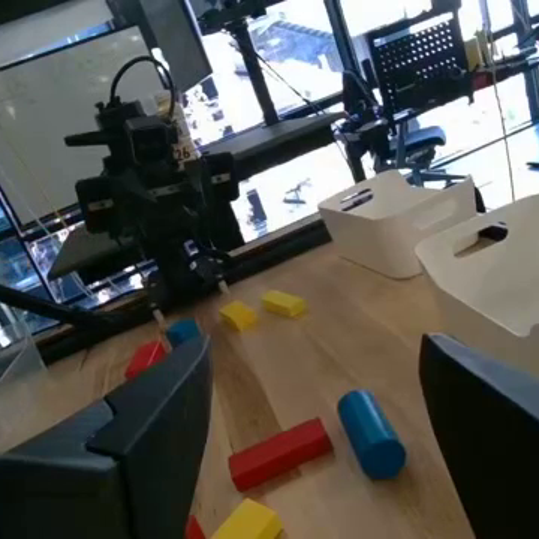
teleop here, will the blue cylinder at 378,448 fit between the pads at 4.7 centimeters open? Yes
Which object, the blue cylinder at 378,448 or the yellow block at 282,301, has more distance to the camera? yellow block
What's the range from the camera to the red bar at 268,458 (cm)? 35.1
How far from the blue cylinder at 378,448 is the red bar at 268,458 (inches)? 3.3
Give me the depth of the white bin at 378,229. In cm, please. 55.1
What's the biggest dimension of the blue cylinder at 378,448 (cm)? 6.4
